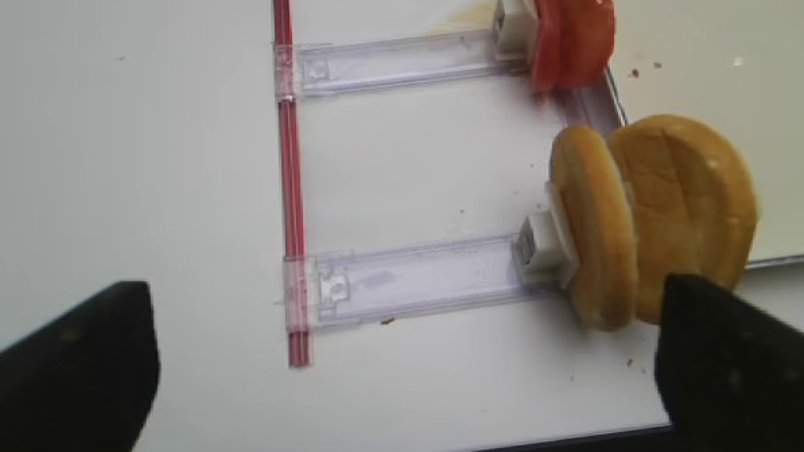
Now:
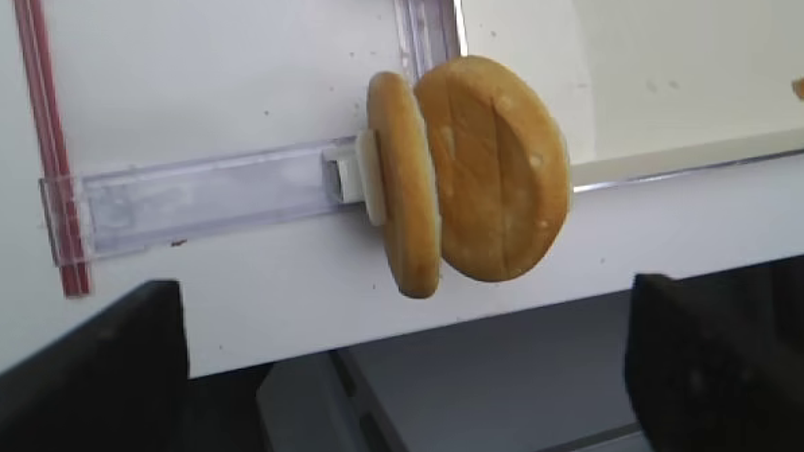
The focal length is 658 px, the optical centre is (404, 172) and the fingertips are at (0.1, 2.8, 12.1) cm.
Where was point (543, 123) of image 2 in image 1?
[714, 137]
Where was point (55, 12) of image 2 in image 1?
[307, 143]
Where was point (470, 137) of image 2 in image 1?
[649, 177]
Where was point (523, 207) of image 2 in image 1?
[711, 213]
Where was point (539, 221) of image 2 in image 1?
[729, 218]
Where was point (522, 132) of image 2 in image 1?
[695, 143]
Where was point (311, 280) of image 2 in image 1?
[506, 364]
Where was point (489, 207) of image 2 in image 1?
[678, 230]
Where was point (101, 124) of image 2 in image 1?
[332, 219]
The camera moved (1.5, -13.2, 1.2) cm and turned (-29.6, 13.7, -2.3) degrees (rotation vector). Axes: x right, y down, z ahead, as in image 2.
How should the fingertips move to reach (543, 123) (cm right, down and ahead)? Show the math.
Same point in image 1: (714, 137)
Lens distortion: small
Without the rotation = (714, 137) rotated by (29.6, -13.7, 2.3) degrees = (579, -218)
Shift in y = -218 - 123 = -341 px
Pixels from centre = -218 - 172 = -390 px
Depth = (focal length * move down - pixels from centre * move ahead) / shift = (658 * (-13.2) - (-390) * 1.2) / (-341) = (-8685.6 - (-468)) / (-341) = -8217.6 / (-341) = 24.1 cm
Right of the camera = (x - centre x) * depth / focal length = (543 - 404) * 24.1 / 658 = 5.1 cm
Down from the camera = (y - centre y) * depth / focal length = (123 - 172) * 24.1 / 658 = -1.8 cm
Offset = (right, down, depth) - fingertips = (5.1, -1.8, 24.1) - (0.1, 2.8, 12.1) = (5.0, -4.6, 12.0) cm
If I closed now, would that point be between the fingertips? no
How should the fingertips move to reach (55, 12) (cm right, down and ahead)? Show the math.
Same point in image 1: (307, 143)
Lens distortion: small
Without the rotation = (307, 143) rotated by (29.6, -13.7, 2.3) degrees = (107, -271)
Shift in y = -271 - 12 = -283 px
Pixels from centre = -271 - 172 = -443 px
Depth = (focal length * move down - pixels from centre * move ahead) / shift = (658 * (-13.2) - (-443) * 1.2) / (-283) = (-8685.6 - (-531.6)) / (-283) = -8154 / (-283) = 28.8 cm
Right of the camera: about -15.1 cm
Down from the camera: about -6.9 cm
Offset = (right, down, depth) - fingertips = (-15.1, -6.9, 28.8) - (0.1, 2.8, 12.1) = (-15.2, -9.7, 16.7) cm
If I closed now, would that point be between the fingertips? no
